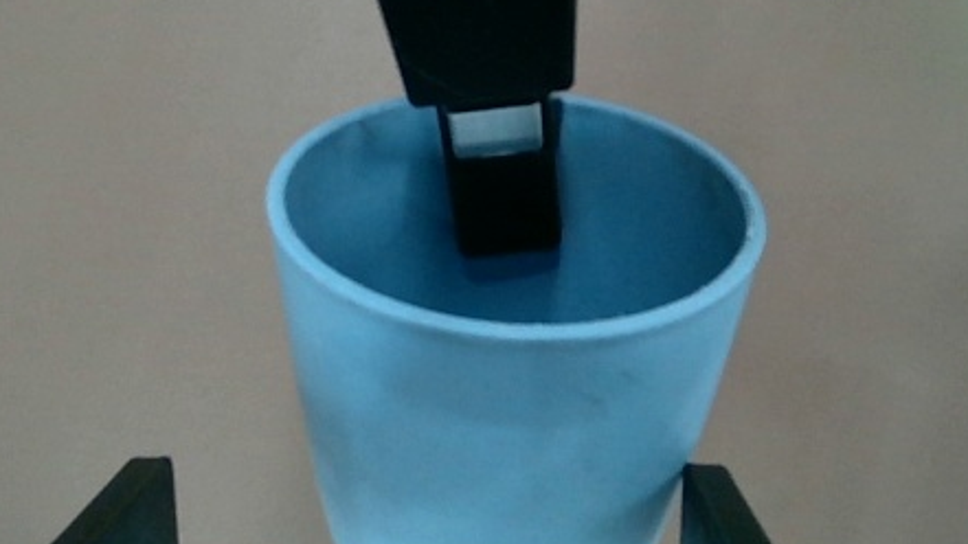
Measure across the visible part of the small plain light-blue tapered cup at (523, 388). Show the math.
Physical size ≈ 7.3 cm
Edges: (309, 425), (724, 354)
Size in the image = sqrt((724 - 309)^2 + (425 - 354)^2) = 421 px
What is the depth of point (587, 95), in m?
0.61
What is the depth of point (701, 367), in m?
0.14
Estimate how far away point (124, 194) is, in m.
0.58
